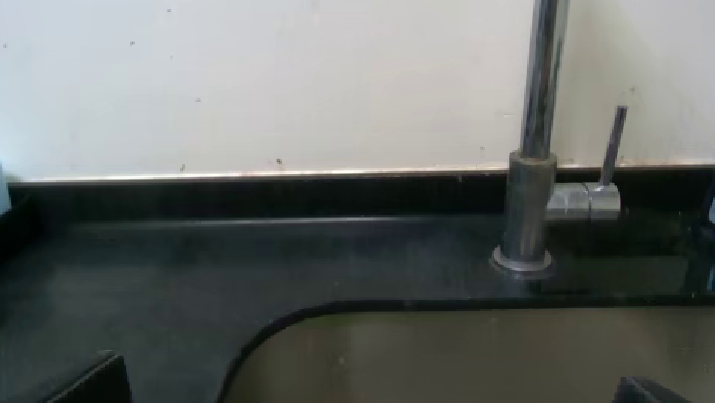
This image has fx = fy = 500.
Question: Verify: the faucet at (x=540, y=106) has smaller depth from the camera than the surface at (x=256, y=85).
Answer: yes

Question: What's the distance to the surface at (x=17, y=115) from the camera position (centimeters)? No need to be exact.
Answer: Its depth is about 50 centimeters.

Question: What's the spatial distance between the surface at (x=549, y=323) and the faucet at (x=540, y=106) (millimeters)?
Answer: I get 160 millimeters.

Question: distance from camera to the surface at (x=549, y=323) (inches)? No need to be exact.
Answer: It's roughly 14 inches from the lens.

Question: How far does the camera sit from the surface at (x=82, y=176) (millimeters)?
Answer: It's roughly 517 millimeters from the lens.

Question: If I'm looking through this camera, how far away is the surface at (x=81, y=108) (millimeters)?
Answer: Around 489 millimeters.

